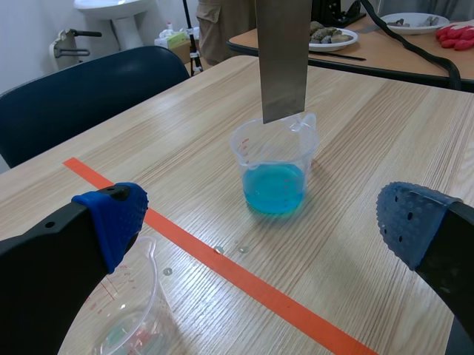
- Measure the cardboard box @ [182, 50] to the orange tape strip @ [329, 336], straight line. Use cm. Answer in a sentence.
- Between the cardboard box @ [182, 50] and the orange tape strip @ [329, 336], the distance is 227.0 cm.
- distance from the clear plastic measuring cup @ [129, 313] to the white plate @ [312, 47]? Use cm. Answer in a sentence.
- A string stretched from the clear plastic measuring cup @ [129, 313] to the white plate @ [312, 47] would measure 71.4 cm.
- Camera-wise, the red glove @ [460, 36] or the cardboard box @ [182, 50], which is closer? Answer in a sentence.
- Measured from the camera, the closer of the red glove @ [460, 36] and the cardboard box @ [182, 50] is the red glove.
